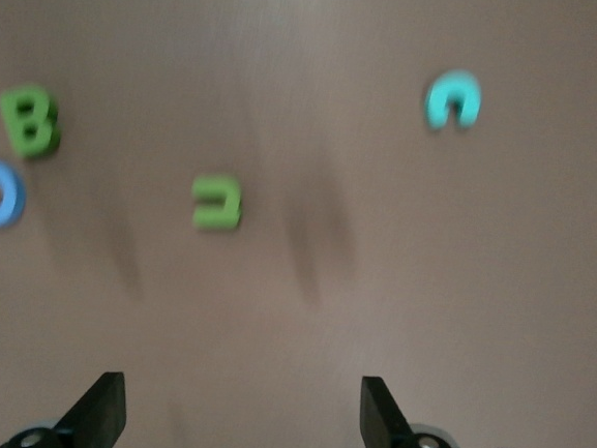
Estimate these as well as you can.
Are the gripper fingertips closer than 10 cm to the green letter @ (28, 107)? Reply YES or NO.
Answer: NO
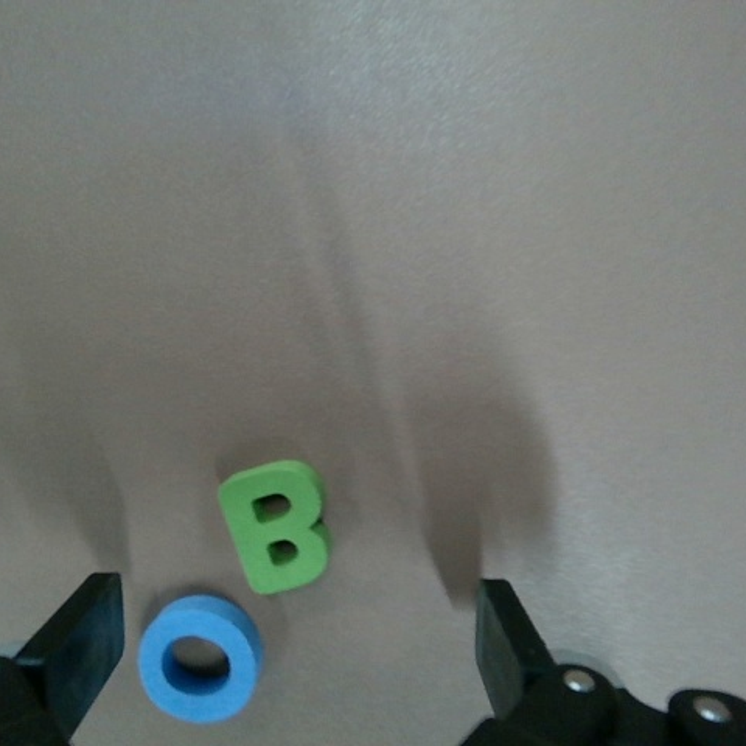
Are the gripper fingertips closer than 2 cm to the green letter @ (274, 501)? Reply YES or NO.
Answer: NO
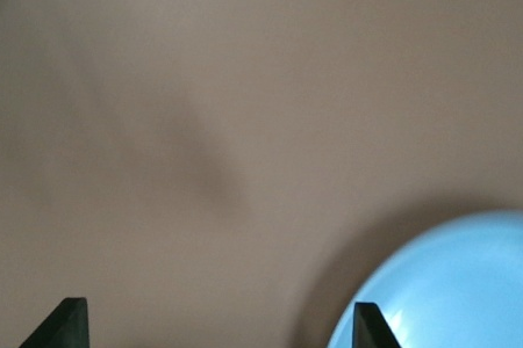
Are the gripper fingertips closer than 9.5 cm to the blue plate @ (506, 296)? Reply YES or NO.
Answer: NO
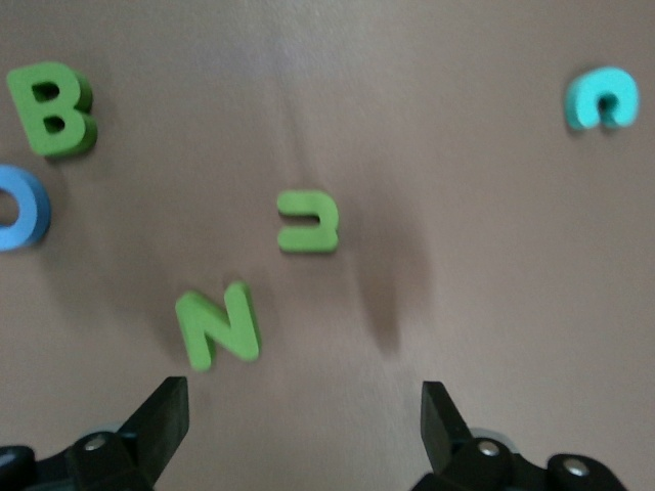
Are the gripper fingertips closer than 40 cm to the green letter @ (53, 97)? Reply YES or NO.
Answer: YES
